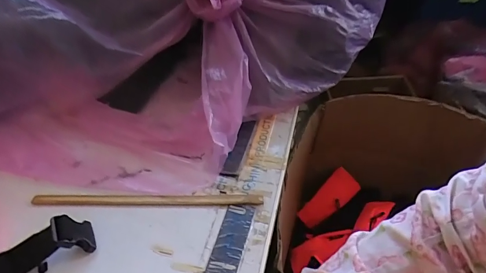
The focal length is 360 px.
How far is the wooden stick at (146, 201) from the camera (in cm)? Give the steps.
Opposite edges: (30, 201), (262, 199)
Actual size ≈ 34.0 cm
Apparent size = sqrt((262 - 30)^2 + (201 - 199)^2) = 232 px
Distance from the camera = focal length * actual size / apparent size = 360 * 34.0 / 232 = 52.8 cm
